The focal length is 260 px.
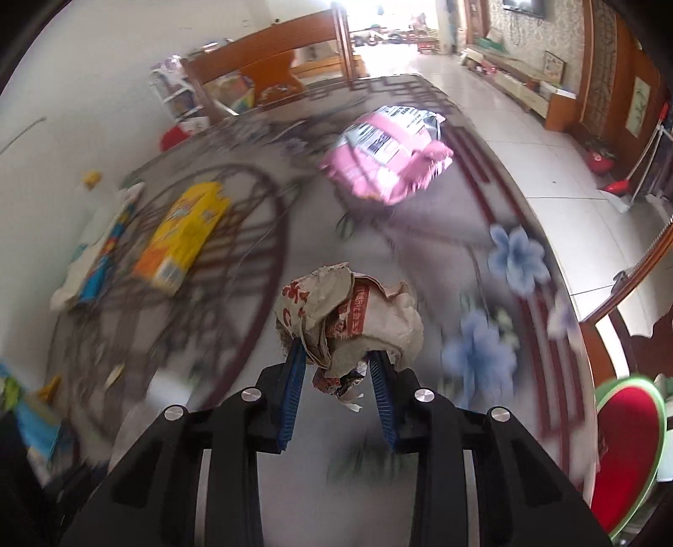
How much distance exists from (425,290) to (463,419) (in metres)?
0.117

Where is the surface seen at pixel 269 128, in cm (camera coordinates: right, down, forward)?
(-11.5, -26.6, 37.7)

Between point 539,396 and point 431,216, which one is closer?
point 539,396

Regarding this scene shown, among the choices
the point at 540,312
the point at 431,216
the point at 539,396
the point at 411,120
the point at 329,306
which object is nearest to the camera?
the point at 329,306

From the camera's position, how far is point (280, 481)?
131mm

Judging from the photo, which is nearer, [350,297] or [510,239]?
[350,297]

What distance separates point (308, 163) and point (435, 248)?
0.615 ft

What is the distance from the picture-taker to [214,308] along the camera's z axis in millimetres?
213

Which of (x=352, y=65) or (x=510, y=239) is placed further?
(x=352, y=65)

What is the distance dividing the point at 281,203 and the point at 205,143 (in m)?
0.364

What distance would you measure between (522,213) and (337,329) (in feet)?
0.675

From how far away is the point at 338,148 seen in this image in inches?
7.38

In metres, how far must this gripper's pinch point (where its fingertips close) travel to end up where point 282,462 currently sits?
0.089

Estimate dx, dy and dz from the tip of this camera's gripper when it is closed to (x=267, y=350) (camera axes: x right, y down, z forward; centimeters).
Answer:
(-5.2, 1.2, 5.1)

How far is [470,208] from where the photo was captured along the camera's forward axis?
19.9 centimetres

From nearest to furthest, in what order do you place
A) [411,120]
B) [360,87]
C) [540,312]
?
[540,312], [411,120], [360,87]

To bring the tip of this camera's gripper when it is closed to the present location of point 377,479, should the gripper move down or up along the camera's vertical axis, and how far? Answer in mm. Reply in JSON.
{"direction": "down", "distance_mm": 80}

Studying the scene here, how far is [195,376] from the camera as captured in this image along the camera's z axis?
183 millimetres

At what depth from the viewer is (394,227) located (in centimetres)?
20.7

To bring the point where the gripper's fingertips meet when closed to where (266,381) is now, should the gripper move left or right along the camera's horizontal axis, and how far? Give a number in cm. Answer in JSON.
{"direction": "left", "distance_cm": 2.6}

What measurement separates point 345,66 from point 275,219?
1.490 feet

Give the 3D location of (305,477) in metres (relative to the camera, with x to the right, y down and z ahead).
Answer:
(-0.020, 0.123, 0.130)

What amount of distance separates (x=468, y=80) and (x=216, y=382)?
11.095ft

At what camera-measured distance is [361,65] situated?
4.235 feet

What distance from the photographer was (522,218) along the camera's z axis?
181 millimetres

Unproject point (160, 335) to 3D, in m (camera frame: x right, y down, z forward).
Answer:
(-0.179, 0.052, 0.215)

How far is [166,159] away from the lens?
19.34 inches
